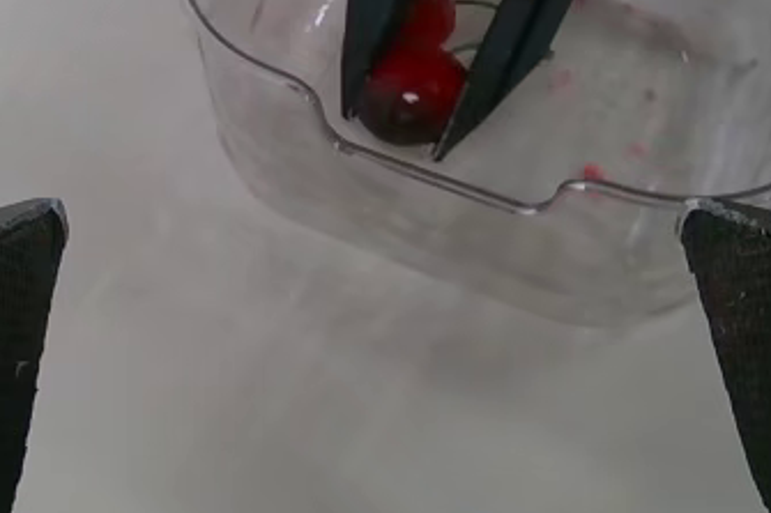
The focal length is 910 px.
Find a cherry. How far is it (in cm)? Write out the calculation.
Location: (410, 81)
Edge pixels: (387, 142), (433, 49)
Apparent span = sqrt((433 - 387)^2 + (142 - 49)^2) = 104 px
Real span: about 2.9 cm
Depth = focal length * real span / apparent span = 910 * 2.9 / 104 = 25.4 cm
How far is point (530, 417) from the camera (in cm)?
21.8
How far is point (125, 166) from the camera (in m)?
0.27
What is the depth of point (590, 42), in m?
0.28
